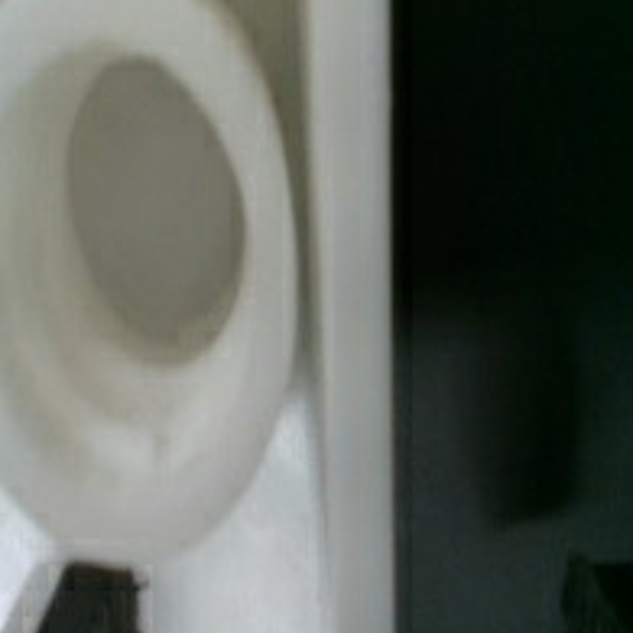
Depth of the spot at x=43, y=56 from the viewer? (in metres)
Around 0.071 metres
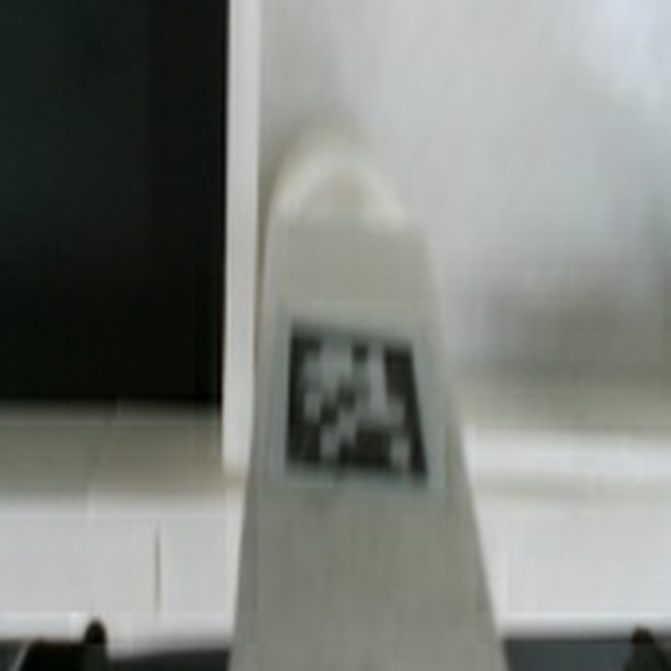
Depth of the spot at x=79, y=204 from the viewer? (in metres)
Around 0.159 metres
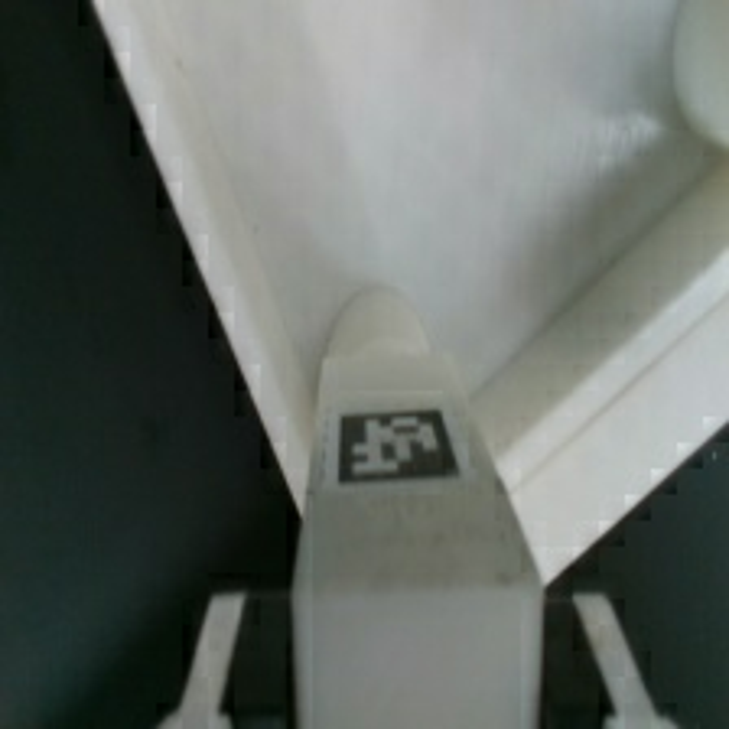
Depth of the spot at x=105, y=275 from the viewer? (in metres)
Around 0.150 metres
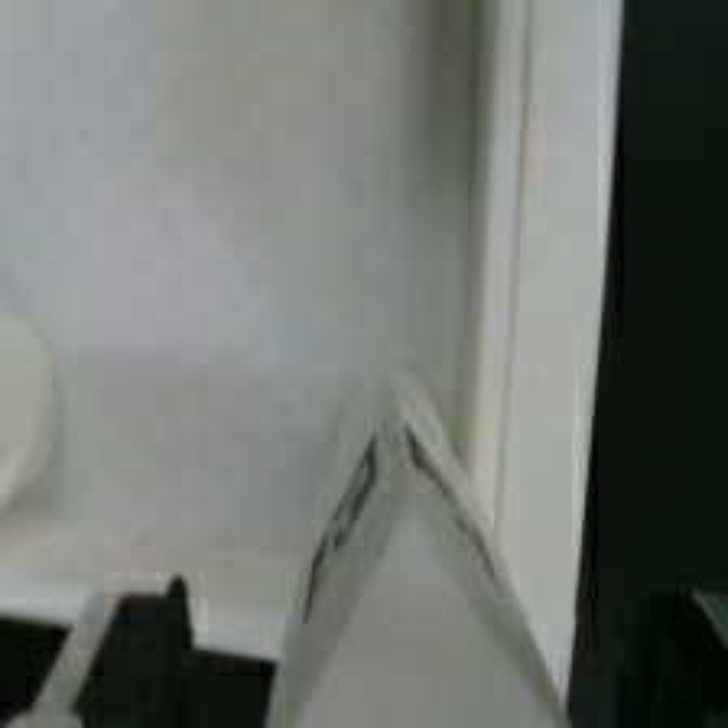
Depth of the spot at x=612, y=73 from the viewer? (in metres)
Around 0.120 metres
